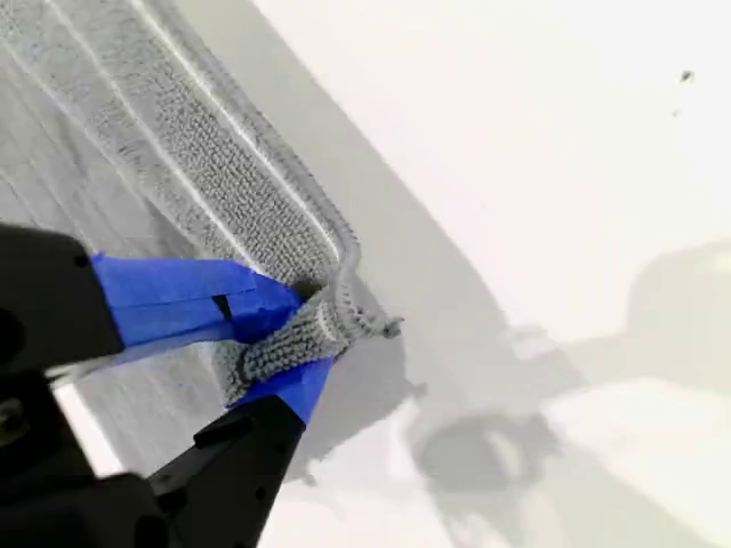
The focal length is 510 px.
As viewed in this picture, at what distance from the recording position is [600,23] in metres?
0.155

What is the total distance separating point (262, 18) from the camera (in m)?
0.193

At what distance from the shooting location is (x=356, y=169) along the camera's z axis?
0.190m

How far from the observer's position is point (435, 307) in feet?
0.616

